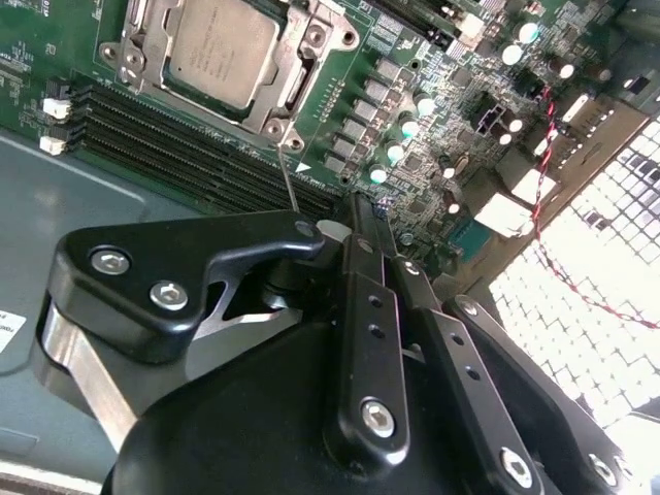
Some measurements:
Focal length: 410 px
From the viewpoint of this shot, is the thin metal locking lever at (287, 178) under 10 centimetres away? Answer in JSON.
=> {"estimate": false}
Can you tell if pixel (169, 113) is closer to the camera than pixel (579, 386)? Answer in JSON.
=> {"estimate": false}
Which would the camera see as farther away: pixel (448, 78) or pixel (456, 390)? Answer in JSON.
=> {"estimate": "pixel (448, 78)"}
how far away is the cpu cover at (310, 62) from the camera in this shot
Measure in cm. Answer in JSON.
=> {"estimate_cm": 18.3}
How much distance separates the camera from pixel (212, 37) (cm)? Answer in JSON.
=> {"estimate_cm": 17.3}
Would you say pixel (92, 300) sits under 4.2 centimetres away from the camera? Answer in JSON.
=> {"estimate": false}
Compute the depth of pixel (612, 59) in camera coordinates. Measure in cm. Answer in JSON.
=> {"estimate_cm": 17.8}
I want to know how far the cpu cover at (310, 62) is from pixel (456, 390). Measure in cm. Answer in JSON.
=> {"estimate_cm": 15.6}
